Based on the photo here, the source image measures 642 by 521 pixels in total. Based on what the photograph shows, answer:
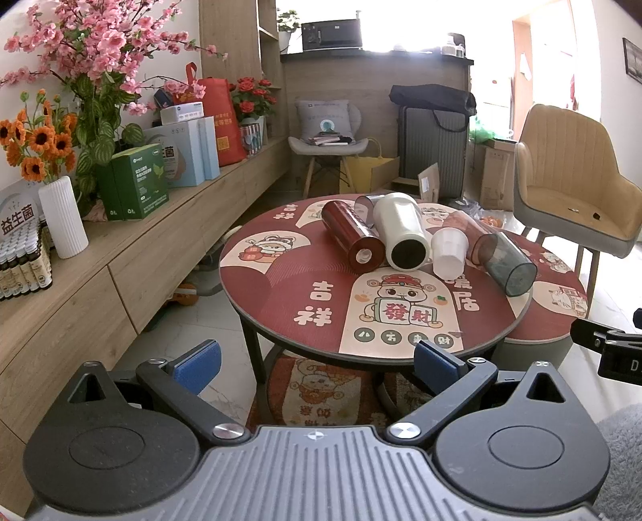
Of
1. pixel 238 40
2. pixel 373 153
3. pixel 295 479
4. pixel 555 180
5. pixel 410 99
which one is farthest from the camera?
pixel 373 153

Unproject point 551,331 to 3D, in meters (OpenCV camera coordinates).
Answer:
(0.398, 0.101, 0.385)

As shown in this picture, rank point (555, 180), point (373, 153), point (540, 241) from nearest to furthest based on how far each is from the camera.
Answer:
point (540, 241), point (555, 180), point (373, 153)

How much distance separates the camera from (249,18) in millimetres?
1215

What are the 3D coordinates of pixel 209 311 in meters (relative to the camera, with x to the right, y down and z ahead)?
(-0.409, 0.150, 1.089)

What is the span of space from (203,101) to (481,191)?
182.7 centimetres

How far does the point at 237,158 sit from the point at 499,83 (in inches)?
151.26

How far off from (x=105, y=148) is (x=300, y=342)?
687mm

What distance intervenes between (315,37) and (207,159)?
1.479 m

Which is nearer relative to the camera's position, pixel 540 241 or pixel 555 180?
pixel 540 241

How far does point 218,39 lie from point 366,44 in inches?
40.83

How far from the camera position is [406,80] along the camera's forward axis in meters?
1.677

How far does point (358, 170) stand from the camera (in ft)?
5.838

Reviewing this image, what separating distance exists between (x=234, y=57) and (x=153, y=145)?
1.079 meters

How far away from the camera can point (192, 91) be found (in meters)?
0.696

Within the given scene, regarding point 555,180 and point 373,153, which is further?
point 373,153

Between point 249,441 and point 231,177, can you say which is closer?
point 249,441

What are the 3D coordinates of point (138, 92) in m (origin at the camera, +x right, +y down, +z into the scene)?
(-0.396, -0.399, 0.488)

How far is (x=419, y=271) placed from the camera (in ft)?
1.494

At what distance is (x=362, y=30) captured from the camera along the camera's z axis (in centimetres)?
162.6

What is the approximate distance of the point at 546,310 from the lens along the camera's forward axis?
1.415 feet

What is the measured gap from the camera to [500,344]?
0.382 m

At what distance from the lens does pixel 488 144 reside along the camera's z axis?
1.678 metres
